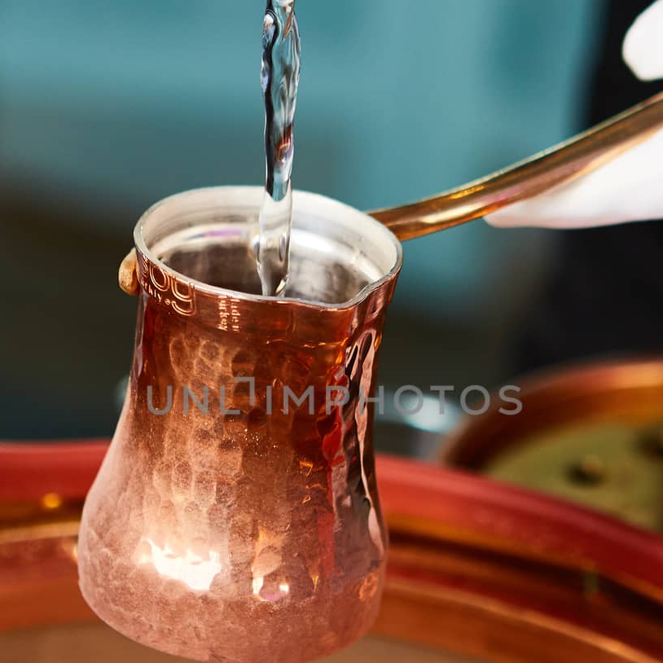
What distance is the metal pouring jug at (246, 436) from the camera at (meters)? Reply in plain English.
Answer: The metal pouring jug at (246, 436) is at a depth of 0.441 meters.
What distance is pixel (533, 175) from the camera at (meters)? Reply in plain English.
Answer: Pixel (533, 175) is at a depth of 0.488 meters.
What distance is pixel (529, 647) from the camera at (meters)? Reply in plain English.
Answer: Pixel (529, 647) is at a depth of 0.528 meters.
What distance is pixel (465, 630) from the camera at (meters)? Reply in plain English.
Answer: Pixel (465, 630) is at a depth of 0.532 meters.
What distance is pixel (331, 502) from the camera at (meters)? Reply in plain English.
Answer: Pixel (331, 502) is at a depth of 0.453 meters.
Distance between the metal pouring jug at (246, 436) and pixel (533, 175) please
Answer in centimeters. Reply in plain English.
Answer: Pixel (533, 175) lies at a distance from the metal pouring jug at (246, 436) of about 9.4 centimeters.
